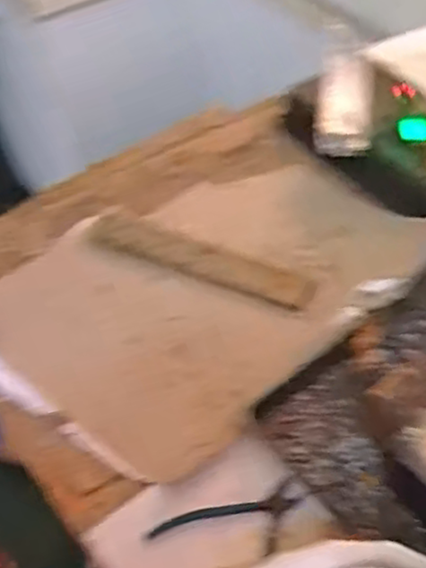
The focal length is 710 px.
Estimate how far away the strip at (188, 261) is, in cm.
89.8
